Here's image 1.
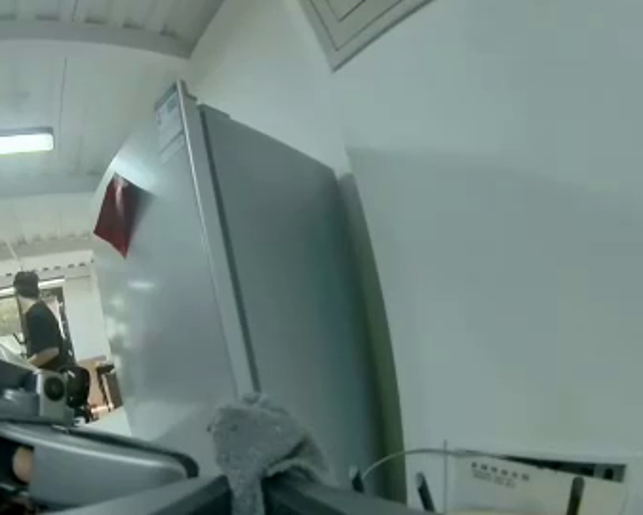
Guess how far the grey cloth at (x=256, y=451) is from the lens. roughly 8.3 centimetres
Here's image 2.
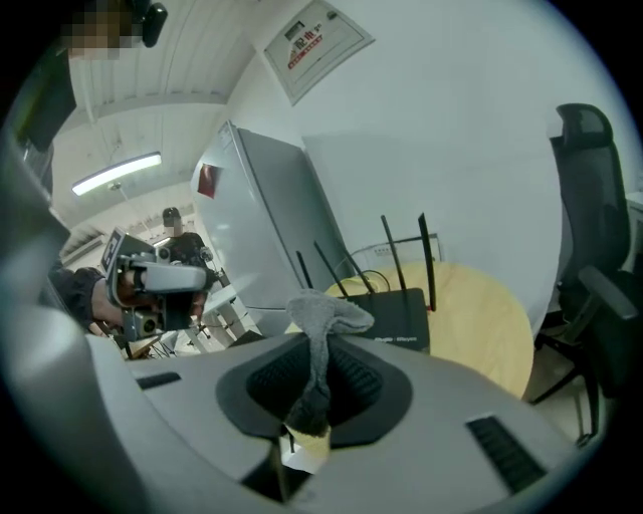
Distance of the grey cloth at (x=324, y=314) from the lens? roughly 10.0 centimetres
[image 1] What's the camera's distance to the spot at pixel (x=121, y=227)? roughly 51.1 centimetres
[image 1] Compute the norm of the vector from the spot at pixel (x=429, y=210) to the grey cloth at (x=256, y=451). roughly 50.6 centimetres
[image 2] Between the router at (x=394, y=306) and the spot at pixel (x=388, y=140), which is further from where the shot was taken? the spot at pixel (x=388, y=140)
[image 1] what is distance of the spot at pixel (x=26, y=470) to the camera roughly 6.0 centimetres
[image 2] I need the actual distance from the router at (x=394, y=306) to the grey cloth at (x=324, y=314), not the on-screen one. roughly 26.4 centimetres
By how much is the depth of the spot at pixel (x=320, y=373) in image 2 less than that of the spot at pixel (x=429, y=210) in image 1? 42.8 centimetres
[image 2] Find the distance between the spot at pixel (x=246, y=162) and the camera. roughly 49.7 centimetres
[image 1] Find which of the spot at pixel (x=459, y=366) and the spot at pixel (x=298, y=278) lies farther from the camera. the spot at pixel (x=298, y=278)
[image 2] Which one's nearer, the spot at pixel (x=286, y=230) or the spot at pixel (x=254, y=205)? the spot at pixel (x=254, y=205)
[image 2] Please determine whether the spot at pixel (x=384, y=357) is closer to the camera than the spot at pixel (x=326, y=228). yes
